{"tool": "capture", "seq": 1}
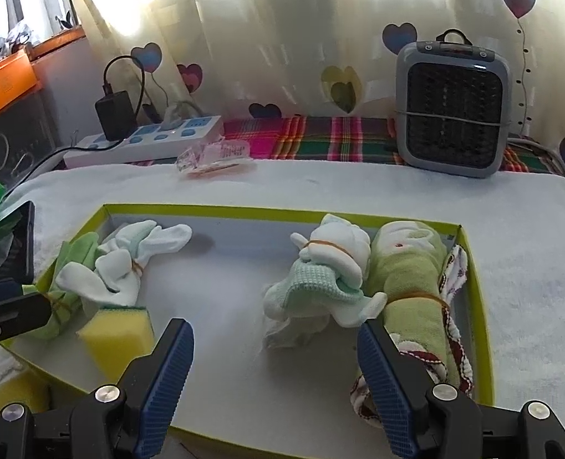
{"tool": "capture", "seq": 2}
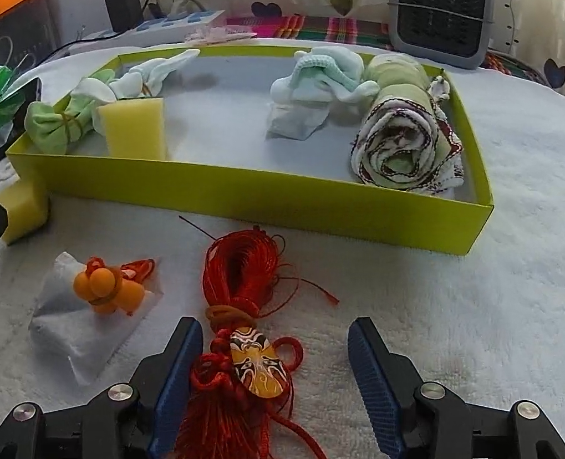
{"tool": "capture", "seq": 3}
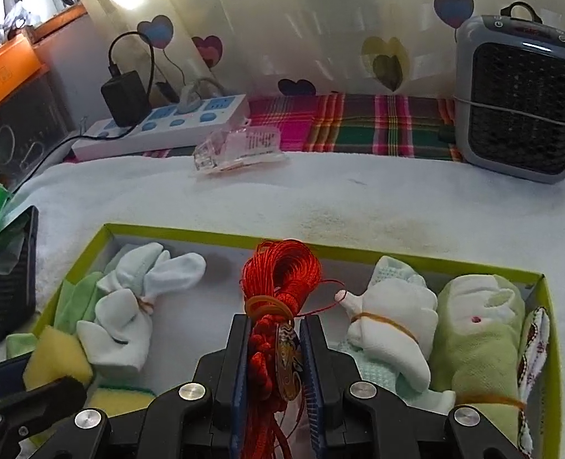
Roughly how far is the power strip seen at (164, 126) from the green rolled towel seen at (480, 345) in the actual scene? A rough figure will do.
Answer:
roughly 381 mm
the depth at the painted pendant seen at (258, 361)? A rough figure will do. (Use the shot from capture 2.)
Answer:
roughly 102 mm
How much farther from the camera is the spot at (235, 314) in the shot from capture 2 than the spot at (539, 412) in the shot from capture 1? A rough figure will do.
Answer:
61 mm
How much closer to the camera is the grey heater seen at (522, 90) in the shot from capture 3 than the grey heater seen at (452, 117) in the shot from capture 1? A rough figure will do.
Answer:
87 mm
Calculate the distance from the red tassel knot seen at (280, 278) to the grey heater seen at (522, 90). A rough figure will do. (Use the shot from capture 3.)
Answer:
roughly 229 mm
